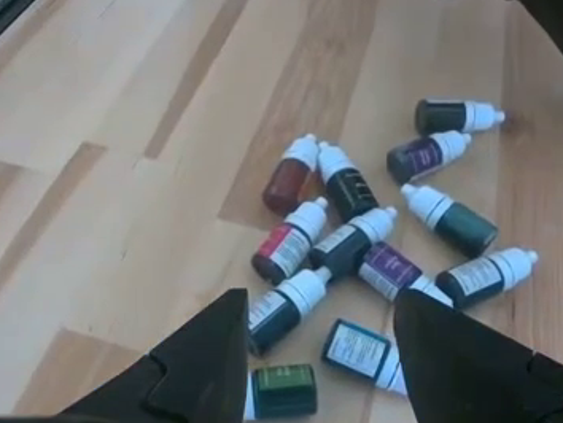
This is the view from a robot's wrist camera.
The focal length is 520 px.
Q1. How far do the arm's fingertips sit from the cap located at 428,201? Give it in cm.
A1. 15.3

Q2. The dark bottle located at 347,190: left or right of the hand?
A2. right

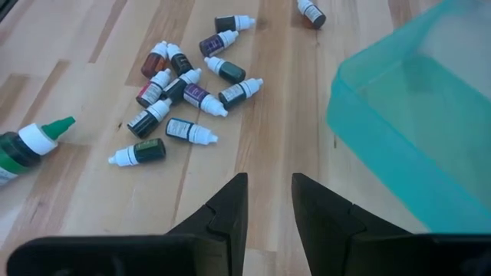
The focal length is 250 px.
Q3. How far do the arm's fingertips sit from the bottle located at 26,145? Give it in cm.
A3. 22.0

